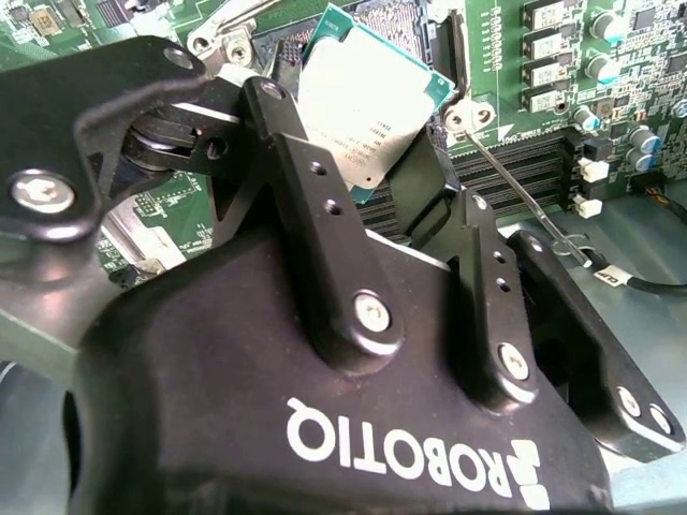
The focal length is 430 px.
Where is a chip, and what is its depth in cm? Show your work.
Location: (359, 102)
Edge pixels: (303, 58), (408, 145)
Apparent span = sqrt((408 - 303)**2 + (145 - 58)**2) = 136 px
Real span ~ 4.7 cm
Distance from the camera = focal length * real span / apparent span = 430 * 4.7 / 136 = 14.9 cm
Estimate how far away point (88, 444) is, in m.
0.054
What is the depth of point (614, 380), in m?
0.095
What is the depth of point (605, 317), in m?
0.169
